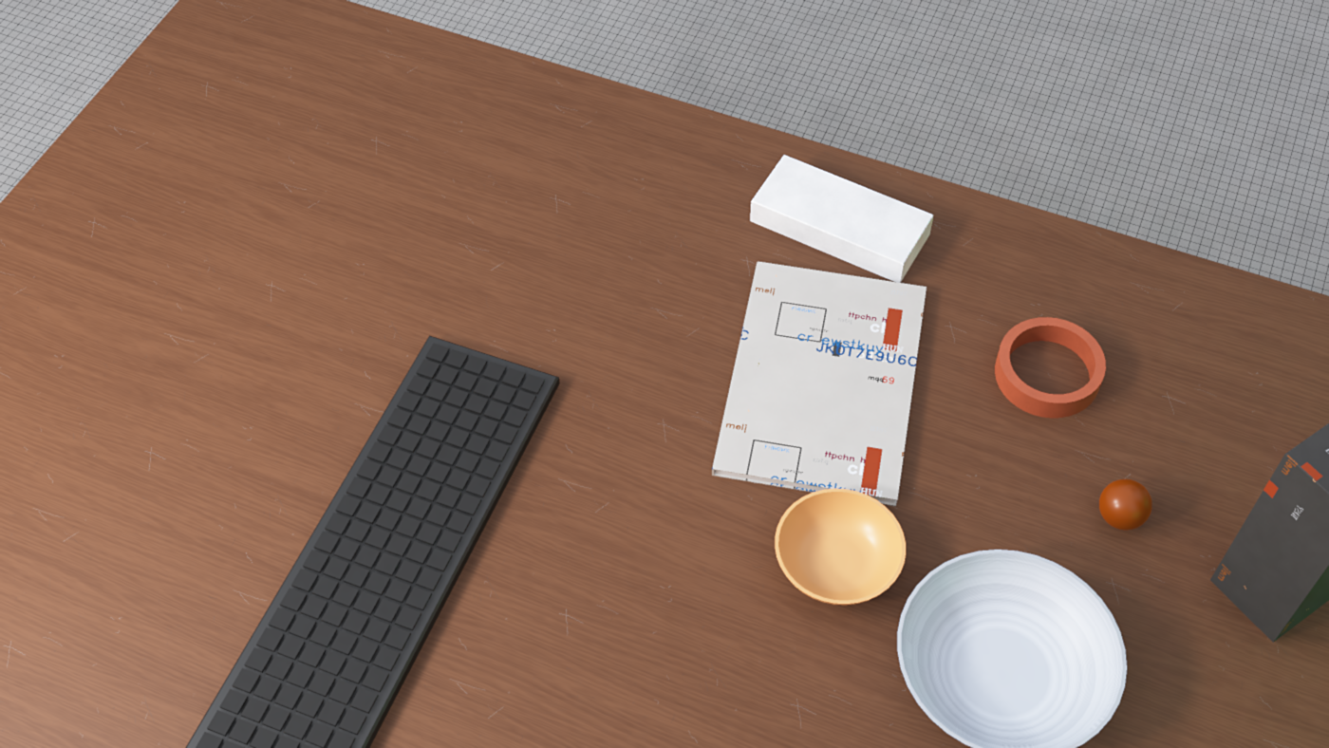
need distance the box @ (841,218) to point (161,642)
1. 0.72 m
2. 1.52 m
1. 0.72 m

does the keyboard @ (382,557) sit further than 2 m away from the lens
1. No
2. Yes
1. No

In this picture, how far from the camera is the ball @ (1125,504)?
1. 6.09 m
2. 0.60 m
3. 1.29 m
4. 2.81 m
3. 1.29 m

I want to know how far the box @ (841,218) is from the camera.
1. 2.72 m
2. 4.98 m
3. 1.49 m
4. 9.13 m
3. 1.49 m

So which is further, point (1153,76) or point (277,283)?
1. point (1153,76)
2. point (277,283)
1. point (1153,76)

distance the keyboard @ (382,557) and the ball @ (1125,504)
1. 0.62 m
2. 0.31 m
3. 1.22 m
1. 0.62 m

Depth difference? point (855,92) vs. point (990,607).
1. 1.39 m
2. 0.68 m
1. 1.39 m

